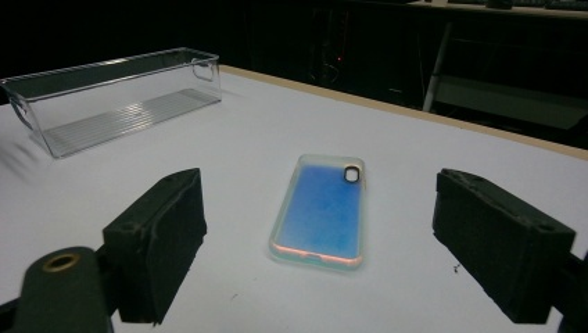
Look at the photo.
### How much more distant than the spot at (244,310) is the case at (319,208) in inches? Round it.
3

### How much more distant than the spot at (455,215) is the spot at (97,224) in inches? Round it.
7

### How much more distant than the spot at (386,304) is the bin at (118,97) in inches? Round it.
8

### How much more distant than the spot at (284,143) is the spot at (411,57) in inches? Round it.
52

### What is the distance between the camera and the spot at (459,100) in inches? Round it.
61

